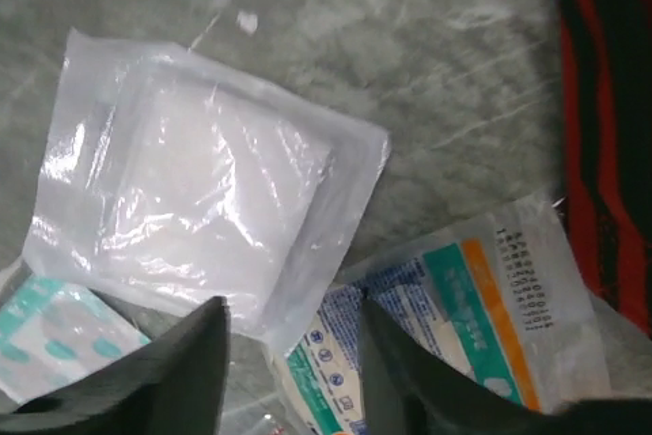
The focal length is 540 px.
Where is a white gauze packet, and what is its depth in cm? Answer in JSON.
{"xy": [197, 199], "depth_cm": 19.3}
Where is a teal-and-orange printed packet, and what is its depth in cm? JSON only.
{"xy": [463, 314], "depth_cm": 20.7}
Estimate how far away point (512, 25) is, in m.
0.178
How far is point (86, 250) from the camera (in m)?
0.204
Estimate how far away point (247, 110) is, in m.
0.185
